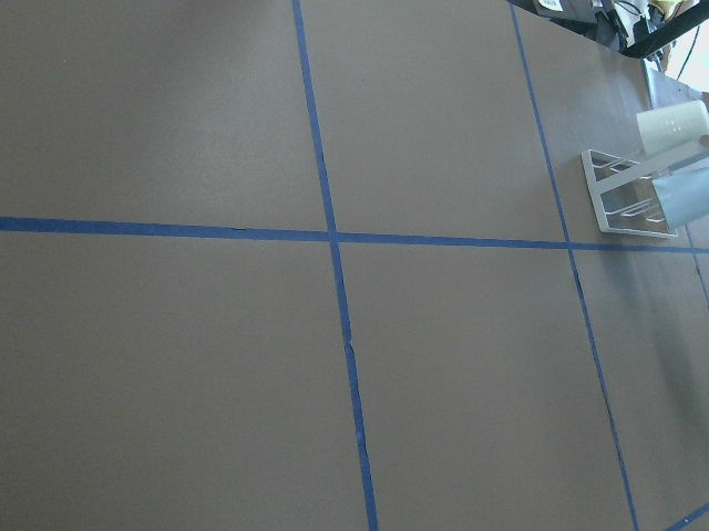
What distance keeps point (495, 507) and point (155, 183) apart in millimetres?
447

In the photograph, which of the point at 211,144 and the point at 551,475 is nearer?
the point at 211,144

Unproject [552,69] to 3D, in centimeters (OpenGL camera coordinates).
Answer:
(31.7, 32.1, -82.8)

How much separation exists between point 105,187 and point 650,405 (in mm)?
749

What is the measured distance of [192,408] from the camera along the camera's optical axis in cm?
38.2

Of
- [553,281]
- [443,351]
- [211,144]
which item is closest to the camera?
[211,144]

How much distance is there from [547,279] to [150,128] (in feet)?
1.660

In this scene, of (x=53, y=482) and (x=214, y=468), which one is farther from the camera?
(x=214, y=468)

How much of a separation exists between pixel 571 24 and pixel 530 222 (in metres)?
0.571

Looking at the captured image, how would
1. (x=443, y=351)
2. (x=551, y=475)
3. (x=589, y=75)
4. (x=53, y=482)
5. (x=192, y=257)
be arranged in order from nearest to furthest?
(x=53, y=482), (x=192, y=257), (x=443, y=351), (x=551, y=475), (x=589, y=75)

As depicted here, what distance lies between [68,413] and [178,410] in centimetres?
7.2

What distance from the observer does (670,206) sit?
716 millimetres

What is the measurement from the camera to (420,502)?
0.473 meters

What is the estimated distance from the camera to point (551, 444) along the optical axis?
59.5 centimetres

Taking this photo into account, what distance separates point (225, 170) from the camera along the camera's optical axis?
1.473 feet

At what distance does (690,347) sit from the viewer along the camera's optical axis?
85.0 centimetres

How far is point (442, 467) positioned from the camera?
0.498m

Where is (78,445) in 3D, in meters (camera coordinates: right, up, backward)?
(-0.181, -0.116, -0.336)

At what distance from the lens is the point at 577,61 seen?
88.6cm

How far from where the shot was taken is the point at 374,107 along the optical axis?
1.884 feet

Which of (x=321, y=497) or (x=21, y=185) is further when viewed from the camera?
(x=321, y=497)

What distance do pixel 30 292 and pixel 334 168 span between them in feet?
0.943

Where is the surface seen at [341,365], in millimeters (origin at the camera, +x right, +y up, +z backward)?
(-12, -88, -464)
